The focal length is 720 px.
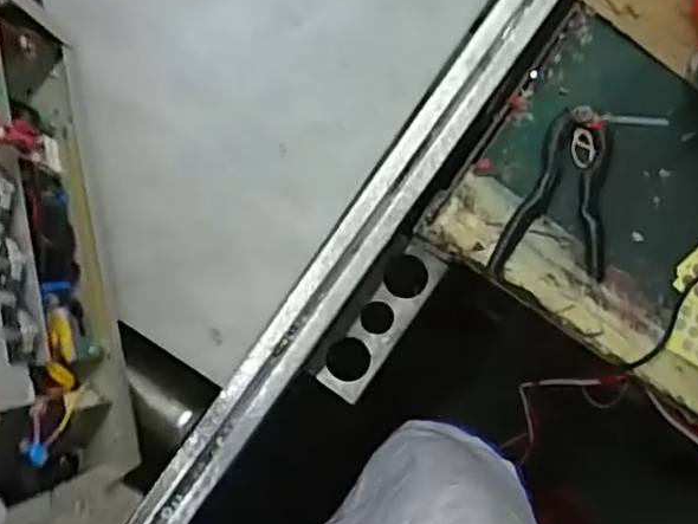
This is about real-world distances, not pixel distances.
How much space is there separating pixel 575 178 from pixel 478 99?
0.347 feet

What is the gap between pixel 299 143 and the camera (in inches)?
23.96

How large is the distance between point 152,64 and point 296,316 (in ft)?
0.785

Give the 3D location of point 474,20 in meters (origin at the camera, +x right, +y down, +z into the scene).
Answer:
(0.108, -0.203, 0.601)

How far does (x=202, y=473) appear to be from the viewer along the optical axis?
0.597m

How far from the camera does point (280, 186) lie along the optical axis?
0.607 m

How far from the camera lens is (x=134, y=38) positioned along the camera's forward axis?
619 mm

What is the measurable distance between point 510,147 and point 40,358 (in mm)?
379

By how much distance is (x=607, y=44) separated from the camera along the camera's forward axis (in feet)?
1.900

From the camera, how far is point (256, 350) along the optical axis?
1.976ft

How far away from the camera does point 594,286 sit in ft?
1.861

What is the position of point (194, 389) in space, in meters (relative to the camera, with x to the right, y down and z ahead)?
(-0.126, 0.107, 0.611)

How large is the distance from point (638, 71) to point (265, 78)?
1.018 ft

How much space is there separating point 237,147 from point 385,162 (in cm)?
12.3

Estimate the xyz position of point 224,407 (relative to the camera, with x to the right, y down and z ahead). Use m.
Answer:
(-0.100, 0.120, 0.600)

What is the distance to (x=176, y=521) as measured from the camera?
595 millimetres

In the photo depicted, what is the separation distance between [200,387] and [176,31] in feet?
0.973

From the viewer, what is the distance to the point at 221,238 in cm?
60.8
